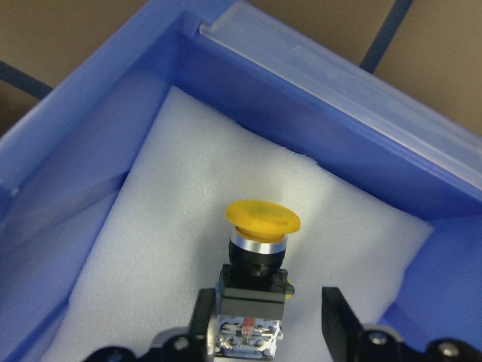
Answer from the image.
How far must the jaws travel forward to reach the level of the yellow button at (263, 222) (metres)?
Roughly 0.011 metres.
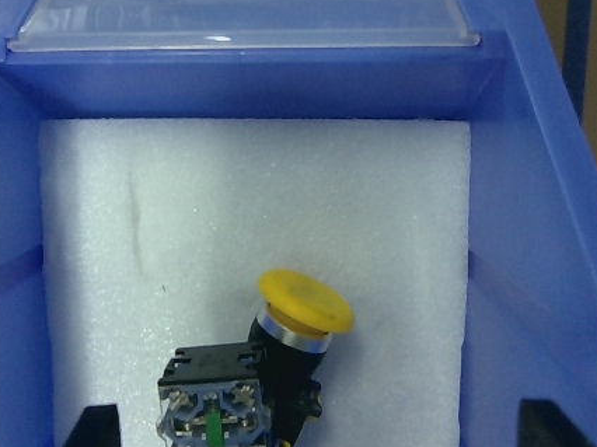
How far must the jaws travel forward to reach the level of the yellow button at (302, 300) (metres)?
Roughly 0.070 metres.
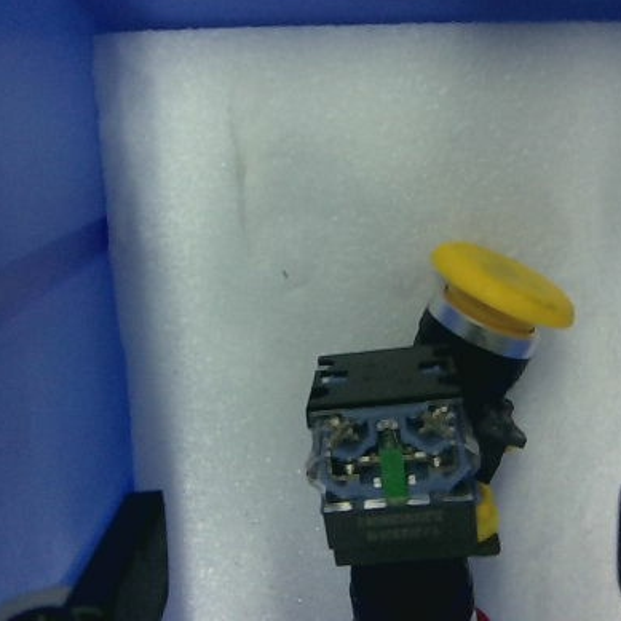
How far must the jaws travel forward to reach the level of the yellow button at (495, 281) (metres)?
Roughly 0.020 metres.
